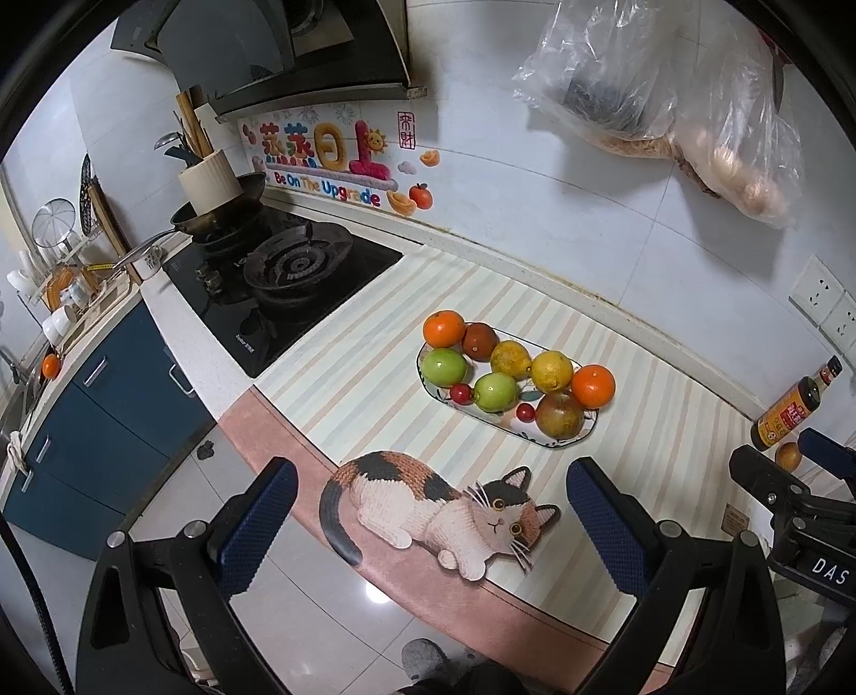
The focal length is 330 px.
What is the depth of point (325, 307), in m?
0.591
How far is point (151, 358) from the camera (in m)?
0.855
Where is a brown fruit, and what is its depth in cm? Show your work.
Pixel: (480, 341)
Opposite edges: (471, 357), (487, 325)
Size in pixels = √((487 − 471)² + (357 − 325)²) = 36 px
True size ≈ 5.4 cm
Depth = focal length × true size ÷ size in pixels = 330 × 5.4 ÷ 36 = 49.5 cm
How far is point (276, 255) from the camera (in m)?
0.669
